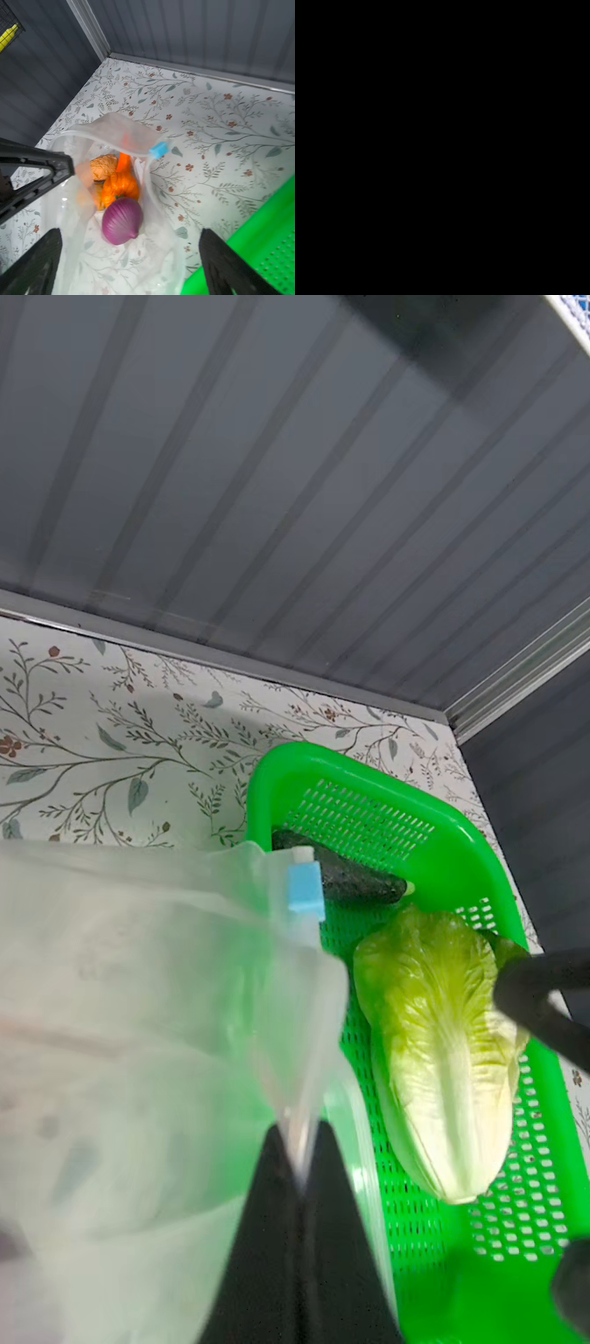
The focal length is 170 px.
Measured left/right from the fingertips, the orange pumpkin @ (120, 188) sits 1.6 centimetres left.
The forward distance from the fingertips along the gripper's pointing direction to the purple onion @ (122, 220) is 12.3 centimetres.
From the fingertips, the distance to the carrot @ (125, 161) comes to 28.8 centimetres.
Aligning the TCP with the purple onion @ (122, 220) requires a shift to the left.
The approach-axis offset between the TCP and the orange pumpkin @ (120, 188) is 18.9 centimetres.
